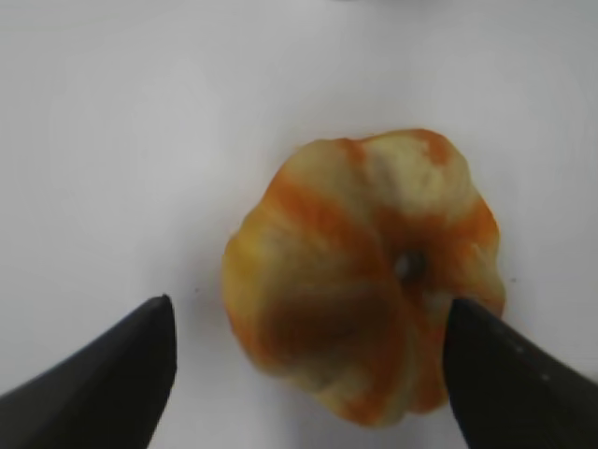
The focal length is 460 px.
how far is the croissant near (364, 275) away from the gripper tips
In mm, please.
26 millimetres.
